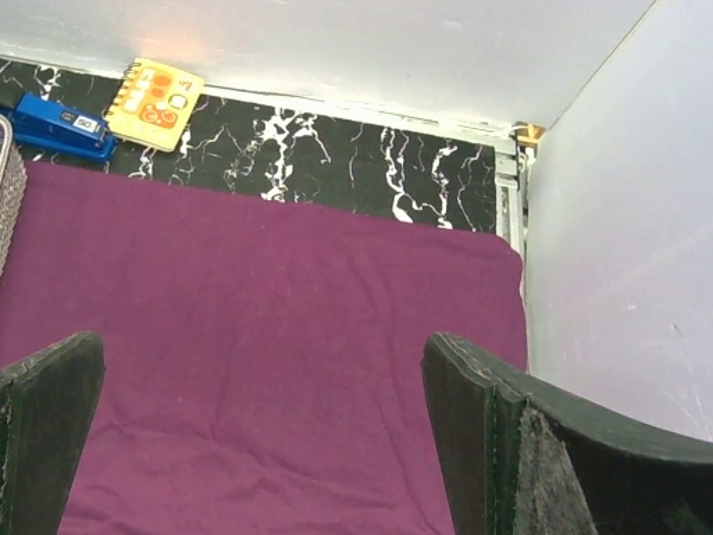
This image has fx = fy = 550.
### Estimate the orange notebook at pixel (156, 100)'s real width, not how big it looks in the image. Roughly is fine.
About 8 cm

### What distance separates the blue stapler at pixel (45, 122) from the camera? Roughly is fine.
About 53 cm

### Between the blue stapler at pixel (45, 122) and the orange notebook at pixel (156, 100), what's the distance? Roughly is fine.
About 12 cm

